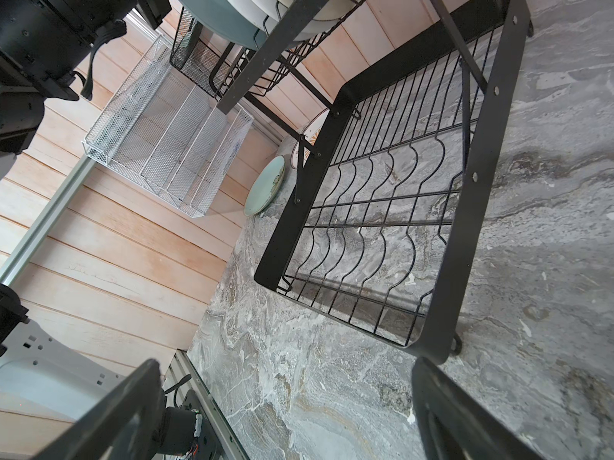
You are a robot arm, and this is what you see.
point (580, 313) z-depth (cm) ... 20
point (426, 173) distance from viewpoint (cm) ... 36
point (5, 188) or point (452, 396) in front ... point (452, 396)
